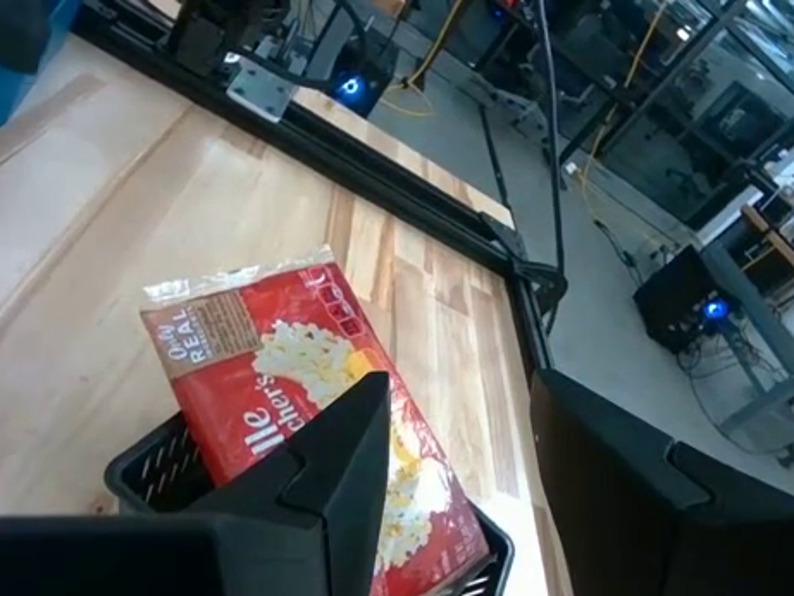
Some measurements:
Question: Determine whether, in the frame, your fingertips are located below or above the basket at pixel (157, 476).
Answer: above

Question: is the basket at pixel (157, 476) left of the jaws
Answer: yes

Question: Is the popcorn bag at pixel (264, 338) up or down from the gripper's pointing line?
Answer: down

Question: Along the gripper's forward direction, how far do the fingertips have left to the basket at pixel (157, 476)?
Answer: approx. 8.1 centimeters

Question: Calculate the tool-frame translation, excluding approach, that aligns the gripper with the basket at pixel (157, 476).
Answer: left by 11.2 centimeters, down by 7.9 centimeters

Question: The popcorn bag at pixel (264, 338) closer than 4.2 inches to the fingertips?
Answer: no

